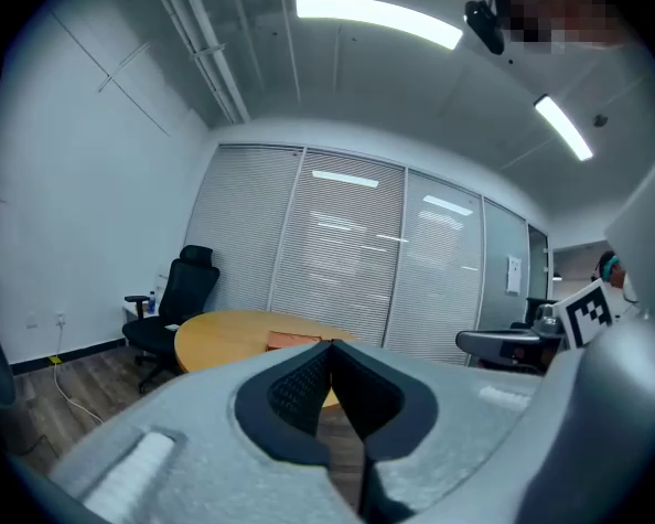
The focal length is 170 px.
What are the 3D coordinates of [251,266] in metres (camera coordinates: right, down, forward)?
(-0.704, 0.042, 1.482)

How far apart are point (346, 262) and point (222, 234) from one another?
125.6 cm

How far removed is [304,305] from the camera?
1.452 metres

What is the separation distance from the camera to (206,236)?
1.502 metres

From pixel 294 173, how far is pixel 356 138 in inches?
32.31

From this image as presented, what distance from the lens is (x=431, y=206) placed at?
154.2 centimetres

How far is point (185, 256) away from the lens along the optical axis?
4.318 ft

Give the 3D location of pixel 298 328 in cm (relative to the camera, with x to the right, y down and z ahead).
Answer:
(-19.4, 43.6, 104.9)

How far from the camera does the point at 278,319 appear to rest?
1.159 m

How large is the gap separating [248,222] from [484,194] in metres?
2.827

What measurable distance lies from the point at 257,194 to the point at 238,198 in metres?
0.207

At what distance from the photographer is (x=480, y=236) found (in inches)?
59.90

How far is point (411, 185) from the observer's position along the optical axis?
5.112 feet

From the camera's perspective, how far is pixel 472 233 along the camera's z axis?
4.999ft

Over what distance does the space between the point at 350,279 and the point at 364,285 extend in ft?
0.463

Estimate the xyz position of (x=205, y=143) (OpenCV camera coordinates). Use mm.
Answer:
(-1554, -1478, 1568)

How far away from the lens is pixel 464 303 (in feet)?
4.788

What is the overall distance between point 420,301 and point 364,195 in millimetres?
1179
